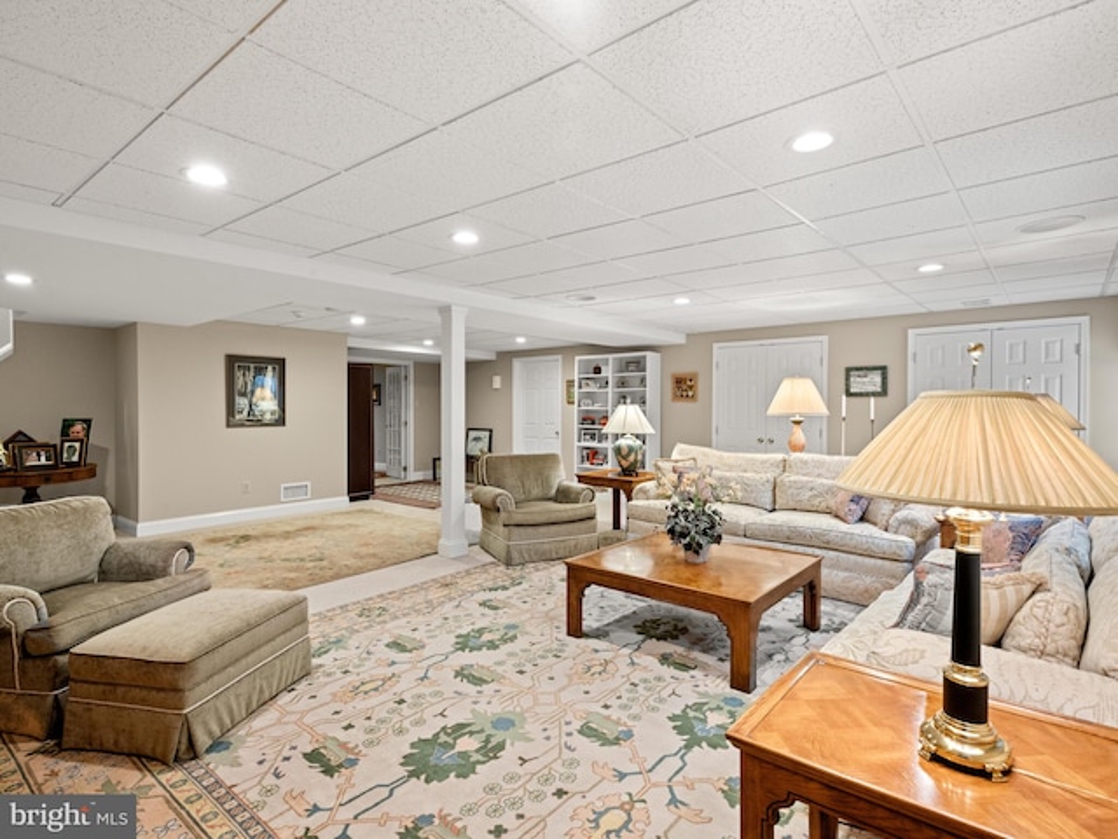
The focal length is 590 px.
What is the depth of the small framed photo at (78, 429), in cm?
616.8
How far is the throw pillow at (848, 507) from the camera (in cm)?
443.6
